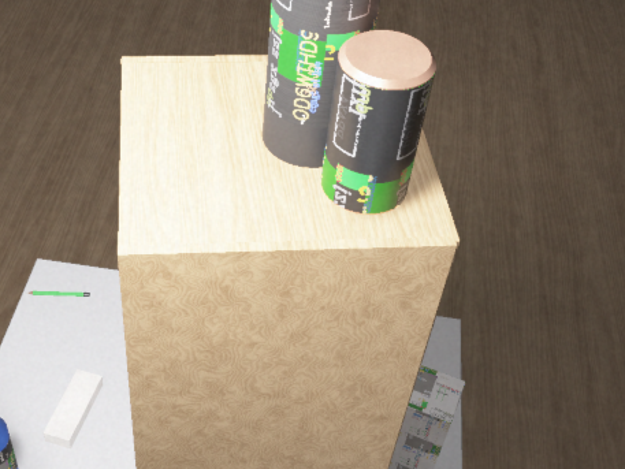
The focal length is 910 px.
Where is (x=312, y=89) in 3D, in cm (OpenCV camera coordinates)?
(0.0, -10.5, 66.5)

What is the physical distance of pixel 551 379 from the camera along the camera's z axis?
250.9cm

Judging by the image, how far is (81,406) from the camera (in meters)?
1.243

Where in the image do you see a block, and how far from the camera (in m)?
[73, 409], 1.239 m

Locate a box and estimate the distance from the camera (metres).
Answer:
(423, 432), 1.110 metres

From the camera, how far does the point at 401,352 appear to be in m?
0.759

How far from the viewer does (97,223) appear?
9.027ft

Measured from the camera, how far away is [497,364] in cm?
252.6

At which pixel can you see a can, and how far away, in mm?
(376, 121), 619 mm

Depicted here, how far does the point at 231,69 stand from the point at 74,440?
0.658m

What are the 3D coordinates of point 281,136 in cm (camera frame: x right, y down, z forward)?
(-2.4, -7.6, 70.5)

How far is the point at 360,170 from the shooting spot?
0.651 meters

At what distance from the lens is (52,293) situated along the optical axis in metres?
1.399

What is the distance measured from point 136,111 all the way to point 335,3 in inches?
8.44

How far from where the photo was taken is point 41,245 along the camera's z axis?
8.745 ft
